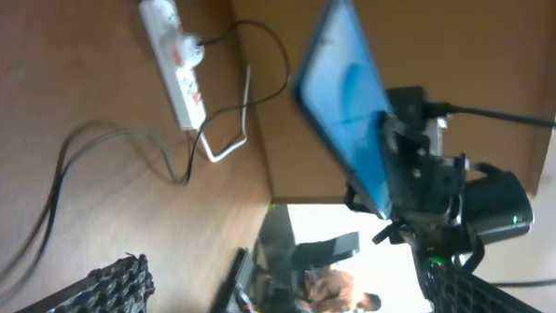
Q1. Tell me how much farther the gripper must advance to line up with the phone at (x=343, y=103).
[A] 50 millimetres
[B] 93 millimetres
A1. B

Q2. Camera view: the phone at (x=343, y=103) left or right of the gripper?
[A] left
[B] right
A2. B

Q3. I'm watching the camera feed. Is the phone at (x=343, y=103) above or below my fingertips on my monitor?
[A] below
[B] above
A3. B

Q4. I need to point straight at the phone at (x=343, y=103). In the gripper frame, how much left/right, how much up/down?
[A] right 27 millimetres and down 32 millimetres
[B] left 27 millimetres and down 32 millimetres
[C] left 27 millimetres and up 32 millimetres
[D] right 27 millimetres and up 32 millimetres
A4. D

